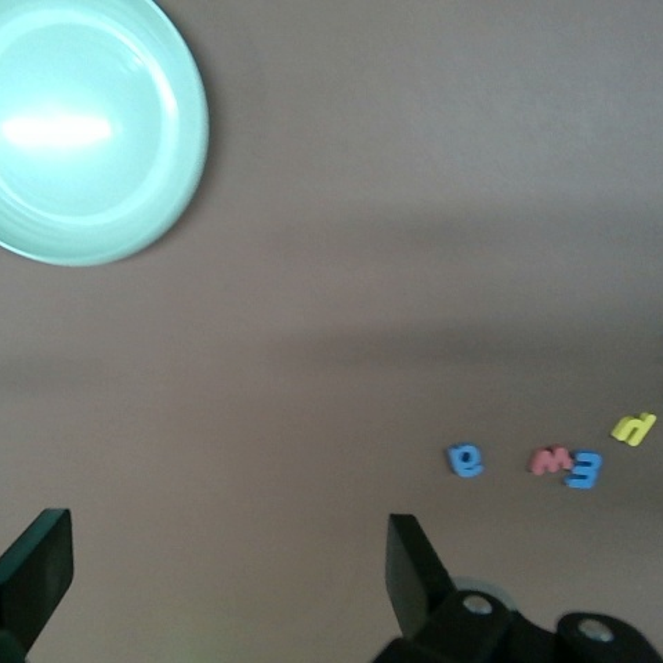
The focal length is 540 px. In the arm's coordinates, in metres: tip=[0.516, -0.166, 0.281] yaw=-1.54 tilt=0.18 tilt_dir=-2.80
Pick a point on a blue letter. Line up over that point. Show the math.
Blue letter: at (467, 466)
Spot straight below the gripper: (231, 324)
Offset right in the picture ≈ 0.210 m
Offset up in the picture ≈ -0.141 m
Picture right, in the arm's axes = (cos(yaw), sin(yaw)) = (cos(-1.54), sin(-1.54)) = (0.031, -1.000)
Picture up, in the arm's axes = (-sin(yaw), cos(yaw)) = (1.000, 0.031)
Move = offset right × picture right + offset up × picture up = 0.210 × (0.031, -1.000) + (-0.141) × (1.000, 0.031) = (-0.134, -0.214) m
New position = tip + move = (0.516, -0.166) + (-0.134, -0.214) = (0.382, -0.380) m
Distance to move = √((-0.134)² + (-0.214)²) = 0.252 m
Already lined up (within 0.02 m)? 0.252 ≥ 0.02, so no
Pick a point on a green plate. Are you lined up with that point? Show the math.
Green plate: at (58, 111)
Spot straight below the gripper: (231, 324)
Offset right in the picture ≈ -0.118 m
Offset up in the picture ≈ 0.165 m
Picture right, in the arm's axes = (cos(yaw), sin(yaw)) = (cos(-1.54), sin(-1.54)) = (0.031, -1.000)
Picture up, in the arm's axes = (-sin(yaw), cos(yaw)) = (1.000, 0.031)
Move = offset right × picture right + offset up × picture up = -0.118 × (0.031, -1.000) + 0.165 × (1.000, 0.031) = (0.161, 0.123) m
New position = tip + move = (0.516, -0.166) + (0.161, 0.123) = (0.677, -0.043) m
Distance to move = √(0.161² + 0.123²) = 0.203 m
Lined up (within 0.02 m)? 0.203 ≥ 0.02, so no
